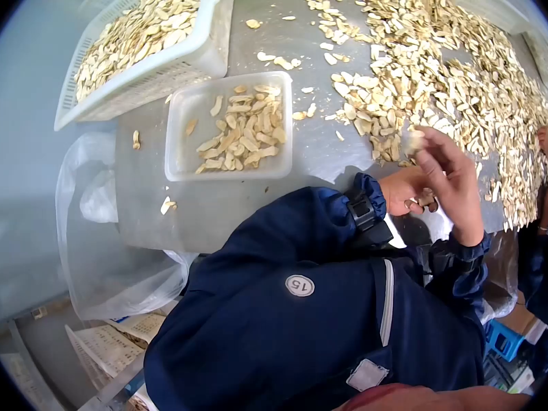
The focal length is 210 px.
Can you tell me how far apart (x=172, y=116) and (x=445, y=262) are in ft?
1.880

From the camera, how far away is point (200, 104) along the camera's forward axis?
388 mm

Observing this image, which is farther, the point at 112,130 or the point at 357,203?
the point at 112,130

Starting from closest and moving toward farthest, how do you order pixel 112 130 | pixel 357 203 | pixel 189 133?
1. pixel 357 203
2. pixel 189 133
3. pixel 112 130

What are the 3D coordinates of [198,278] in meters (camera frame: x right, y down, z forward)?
(-0.087, 0.085, 0.223)

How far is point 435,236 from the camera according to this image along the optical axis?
0.331 metres

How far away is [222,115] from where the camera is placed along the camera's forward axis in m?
0.386

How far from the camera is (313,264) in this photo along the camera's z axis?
0.252 meters

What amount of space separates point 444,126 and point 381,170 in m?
0.185

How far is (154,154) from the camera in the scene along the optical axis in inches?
16.85

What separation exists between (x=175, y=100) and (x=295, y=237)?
377 mm

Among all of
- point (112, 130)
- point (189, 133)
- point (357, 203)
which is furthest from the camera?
point (112, 130)

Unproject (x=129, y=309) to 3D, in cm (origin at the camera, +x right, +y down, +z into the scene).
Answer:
(-46.7, 34.0, 50.1)

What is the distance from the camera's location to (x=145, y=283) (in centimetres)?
62.4

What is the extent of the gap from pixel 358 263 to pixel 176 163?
0.391 m

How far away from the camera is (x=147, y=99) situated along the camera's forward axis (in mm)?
399

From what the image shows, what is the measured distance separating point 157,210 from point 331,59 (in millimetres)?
501

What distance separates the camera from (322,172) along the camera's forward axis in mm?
369

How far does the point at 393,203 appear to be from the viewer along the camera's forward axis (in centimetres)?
30.0

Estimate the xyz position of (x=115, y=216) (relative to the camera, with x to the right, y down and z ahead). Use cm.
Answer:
(-44.9, 3.5, 47.2)

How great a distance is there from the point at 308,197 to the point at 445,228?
0.304 metres
